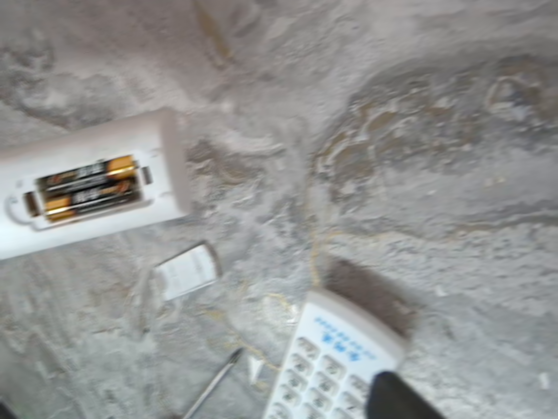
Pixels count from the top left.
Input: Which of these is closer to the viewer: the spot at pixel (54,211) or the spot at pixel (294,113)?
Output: the spot at pixel (54,211)
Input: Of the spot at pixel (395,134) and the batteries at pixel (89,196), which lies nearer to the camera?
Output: the batteries at pixel (89,196)
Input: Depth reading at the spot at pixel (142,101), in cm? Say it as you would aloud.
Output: twenty-nine centimetres
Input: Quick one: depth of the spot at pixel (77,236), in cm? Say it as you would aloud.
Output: eighteen centimetres
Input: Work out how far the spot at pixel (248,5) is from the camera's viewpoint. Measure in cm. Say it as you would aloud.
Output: twenty-four centimetres
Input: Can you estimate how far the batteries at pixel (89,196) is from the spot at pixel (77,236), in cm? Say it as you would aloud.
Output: two centimetres
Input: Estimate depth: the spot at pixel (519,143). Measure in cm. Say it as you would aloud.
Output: twenty centimetres
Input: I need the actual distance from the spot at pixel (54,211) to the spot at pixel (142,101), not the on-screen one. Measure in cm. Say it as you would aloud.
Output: fourteen centimetres
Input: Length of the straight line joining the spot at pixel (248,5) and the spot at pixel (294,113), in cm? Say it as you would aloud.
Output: seven centimetres
